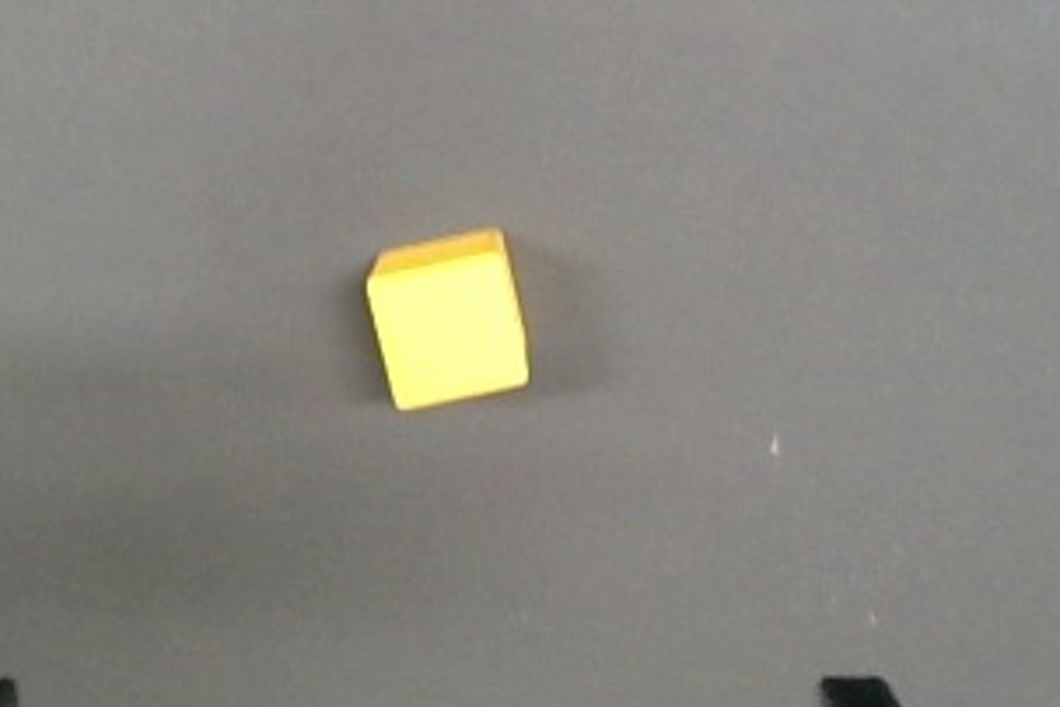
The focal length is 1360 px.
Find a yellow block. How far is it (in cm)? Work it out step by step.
Location: (446, 295)
Endpoints: (380, 334), (517, 305)
Size in the image = sqrt((517 - 380)^2 + (334 - 305)^2) = 140 px
Actual size ≈ 5.1 cm
Depth = focal length * actual size / size in the image = 1360 * 5.1 / 140 = 49.5 cm
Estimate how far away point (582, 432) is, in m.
0.55
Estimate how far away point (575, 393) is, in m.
0.55
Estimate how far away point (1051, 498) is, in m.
0.56
